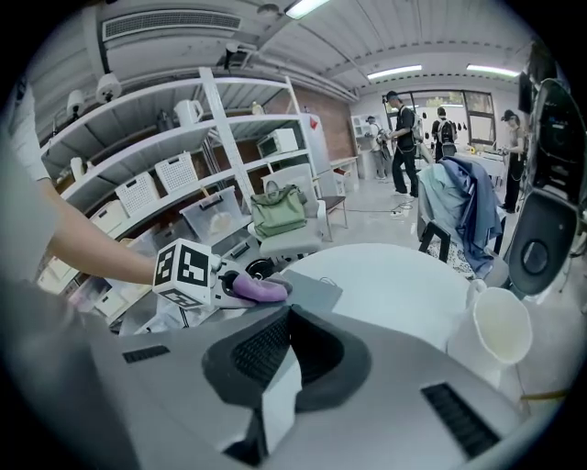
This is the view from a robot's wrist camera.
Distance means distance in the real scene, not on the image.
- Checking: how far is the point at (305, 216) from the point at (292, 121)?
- about 124 cm
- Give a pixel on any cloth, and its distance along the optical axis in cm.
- (258, 290), 25 cm
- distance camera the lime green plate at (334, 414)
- No lime green plate in view, so I can't say.
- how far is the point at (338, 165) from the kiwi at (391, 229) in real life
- This image doesn't seem to have a kiwi in it.
